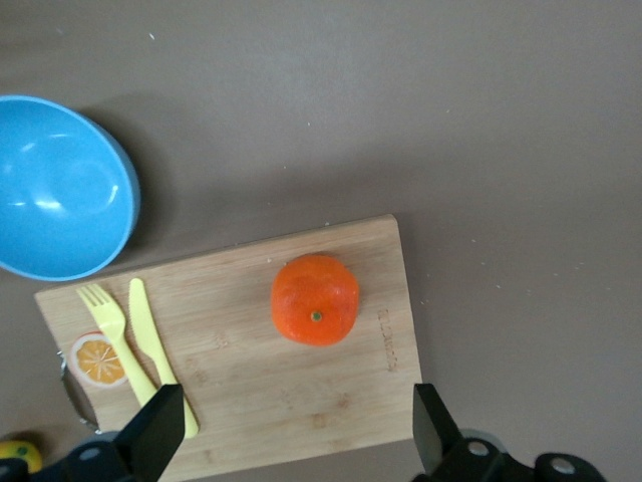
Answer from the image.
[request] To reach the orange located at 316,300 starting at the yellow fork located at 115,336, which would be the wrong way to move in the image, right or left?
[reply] Left
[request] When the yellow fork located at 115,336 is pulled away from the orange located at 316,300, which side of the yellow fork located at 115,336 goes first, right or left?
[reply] Left
